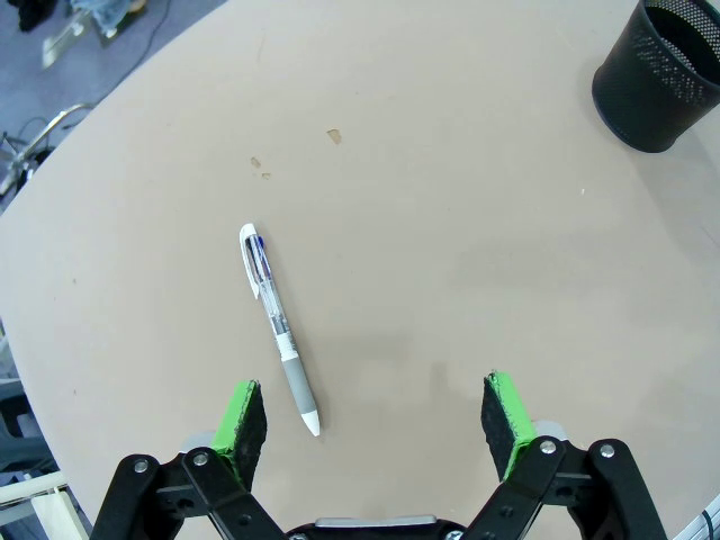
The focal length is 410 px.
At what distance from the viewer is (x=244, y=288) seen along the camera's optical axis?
0.852ft

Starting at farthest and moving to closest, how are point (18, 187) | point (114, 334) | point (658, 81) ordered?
point (18, 187)
point (114, 334)
point (658, 81)

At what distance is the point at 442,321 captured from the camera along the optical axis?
24.0 centimetres

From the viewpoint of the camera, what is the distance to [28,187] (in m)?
0.306

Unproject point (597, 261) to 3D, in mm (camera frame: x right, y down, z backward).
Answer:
(152, -9, -230)

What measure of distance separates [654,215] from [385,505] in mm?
264

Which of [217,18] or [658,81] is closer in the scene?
[658,81]

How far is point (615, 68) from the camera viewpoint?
0.198m

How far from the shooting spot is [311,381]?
247mm

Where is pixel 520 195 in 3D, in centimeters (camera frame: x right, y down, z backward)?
(10.2, -5.1, -24.1)

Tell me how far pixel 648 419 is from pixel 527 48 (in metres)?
0.275

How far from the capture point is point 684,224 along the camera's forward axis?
22.2cm

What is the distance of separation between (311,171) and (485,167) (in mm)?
114

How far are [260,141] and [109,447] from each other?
0.266 meters

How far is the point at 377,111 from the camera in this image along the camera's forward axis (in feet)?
0.855

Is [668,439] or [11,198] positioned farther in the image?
[11,198]

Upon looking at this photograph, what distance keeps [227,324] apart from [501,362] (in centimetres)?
17.5

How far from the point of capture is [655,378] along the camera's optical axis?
0.215 meters

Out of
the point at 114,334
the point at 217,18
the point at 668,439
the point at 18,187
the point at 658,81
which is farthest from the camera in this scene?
the point at 18,187

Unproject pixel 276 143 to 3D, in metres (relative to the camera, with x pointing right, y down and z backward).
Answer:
(-0.058, -0.091, -0.268)

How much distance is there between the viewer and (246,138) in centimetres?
27.2

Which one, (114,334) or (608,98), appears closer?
(608,98)

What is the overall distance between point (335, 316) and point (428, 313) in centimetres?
5.6
